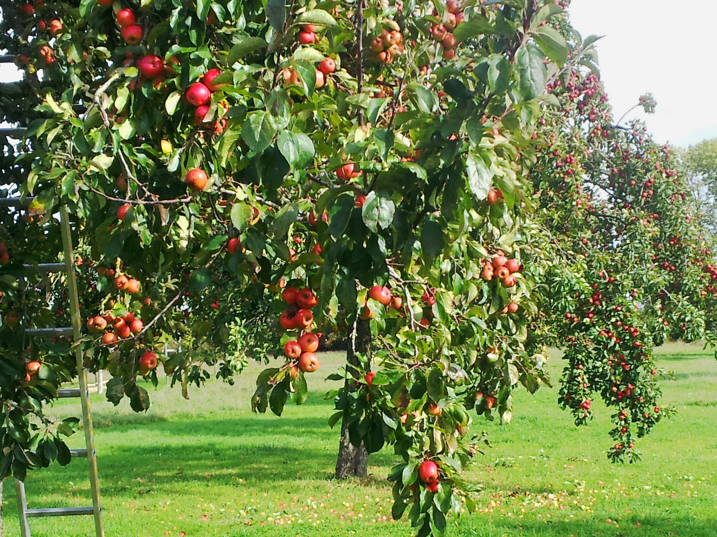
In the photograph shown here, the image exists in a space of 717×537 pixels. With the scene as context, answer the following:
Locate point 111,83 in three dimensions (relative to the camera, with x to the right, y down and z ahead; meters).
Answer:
(-0.82, -0.61, 3.08)

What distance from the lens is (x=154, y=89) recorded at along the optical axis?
10.2 feet

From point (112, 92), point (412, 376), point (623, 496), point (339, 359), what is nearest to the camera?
point (412, 376)

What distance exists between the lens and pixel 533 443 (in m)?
17.1

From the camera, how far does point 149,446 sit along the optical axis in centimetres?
1898

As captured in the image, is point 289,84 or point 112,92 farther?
point 112,92

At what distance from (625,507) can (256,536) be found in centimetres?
453

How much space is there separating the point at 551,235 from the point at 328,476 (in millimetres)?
6500

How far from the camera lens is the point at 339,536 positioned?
33.2ft

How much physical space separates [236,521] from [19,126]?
7.74 meters

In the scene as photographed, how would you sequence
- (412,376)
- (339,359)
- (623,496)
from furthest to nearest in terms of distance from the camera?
(339,359) → (623,496) → (412,376)

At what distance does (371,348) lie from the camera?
10.4 feet

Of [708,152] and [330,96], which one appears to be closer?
[330,96]

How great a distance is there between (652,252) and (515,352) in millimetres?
6902

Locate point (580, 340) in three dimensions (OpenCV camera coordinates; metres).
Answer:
(2.52, 0.82, 10.21)

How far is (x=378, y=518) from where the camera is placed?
11.1 meters

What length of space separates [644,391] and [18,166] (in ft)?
23.9

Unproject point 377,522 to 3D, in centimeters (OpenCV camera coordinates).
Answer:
(24, 308, 1081)

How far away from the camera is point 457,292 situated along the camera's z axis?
10.7 ft

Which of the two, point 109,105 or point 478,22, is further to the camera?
point 109,105

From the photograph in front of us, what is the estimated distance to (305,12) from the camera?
8.65 ft

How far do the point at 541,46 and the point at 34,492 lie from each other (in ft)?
44.6

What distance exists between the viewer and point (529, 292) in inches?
170
